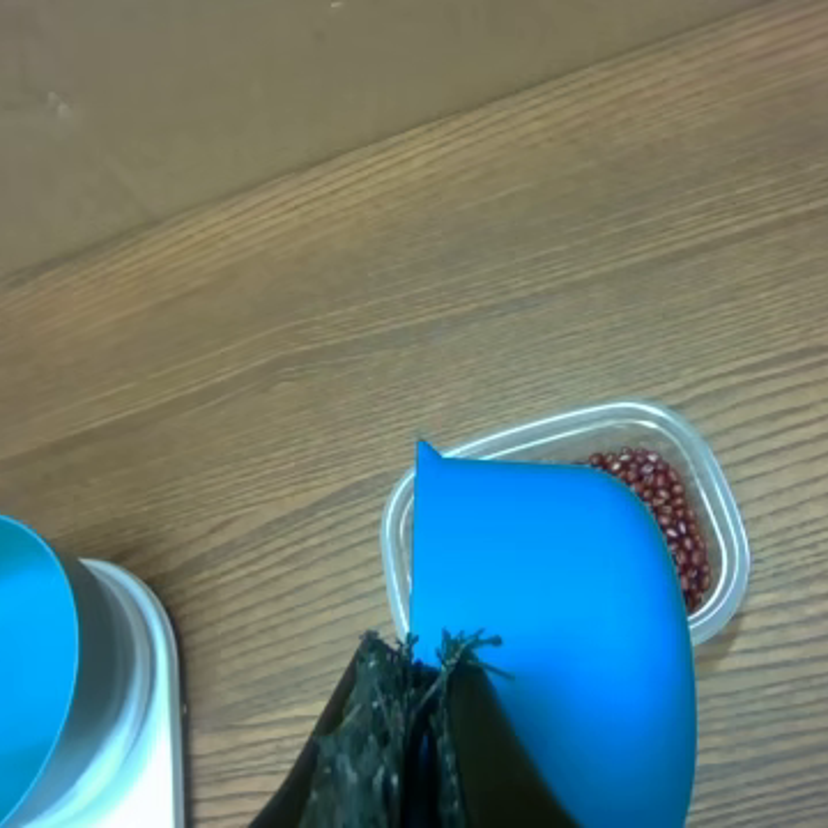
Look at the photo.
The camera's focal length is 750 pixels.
Is the white scale near <123, 783> found on the right side of the jaws from the camera's view?
Answer:
No.
Along the tool's pointing axis, how far past the tip is the white scale near <123, 783> (centimeters)?
Answer:
20.4 cm.
If I want the jaws centered on the white scale near <123, 783> vertically in the wrist view, how far up or down do I go (centimeters)?
Answer:
27.5 cm down.
